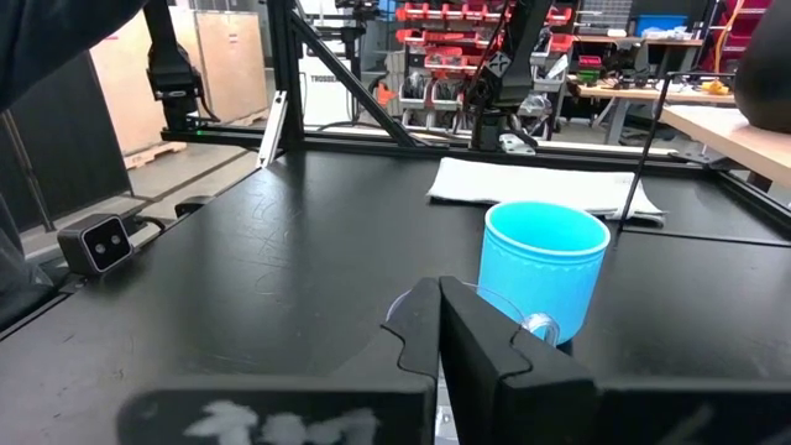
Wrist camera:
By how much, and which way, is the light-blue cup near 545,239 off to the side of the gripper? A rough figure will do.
Right by 11 cm.

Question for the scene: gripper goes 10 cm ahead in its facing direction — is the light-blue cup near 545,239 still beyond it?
Yes.

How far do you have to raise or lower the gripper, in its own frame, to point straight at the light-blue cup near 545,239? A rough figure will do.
Down by 7 cm.

